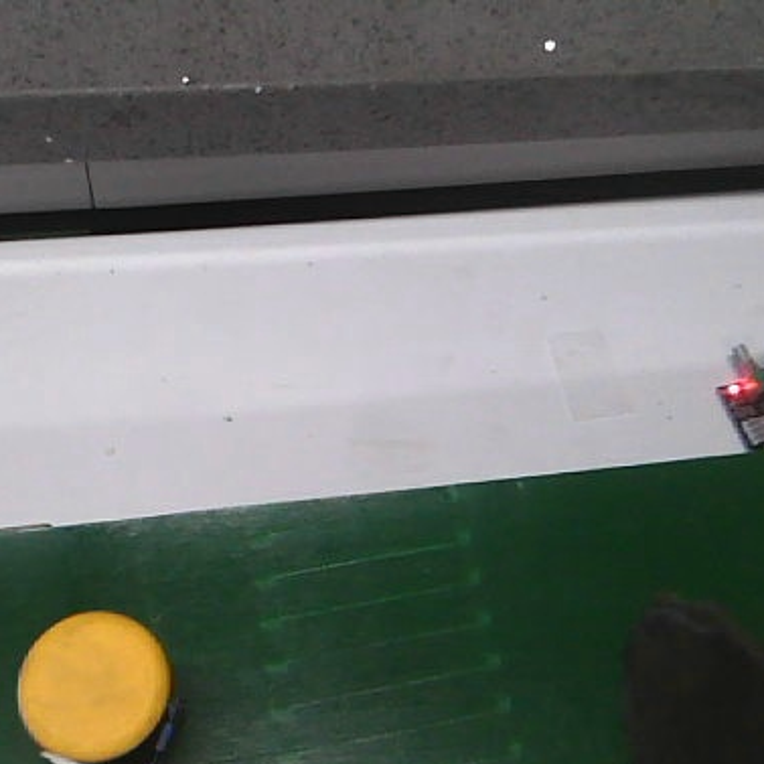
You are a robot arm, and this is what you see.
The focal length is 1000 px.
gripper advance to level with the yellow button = 0.120 m.
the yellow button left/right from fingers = Left: 0.047 m.
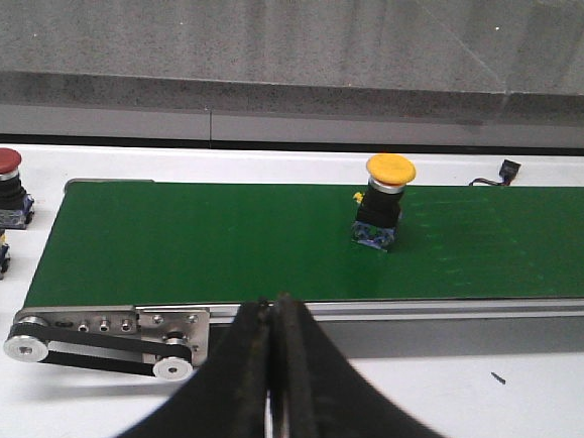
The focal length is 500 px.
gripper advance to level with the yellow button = 0.289 m.
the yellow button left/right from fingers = Right: 0.099 m.
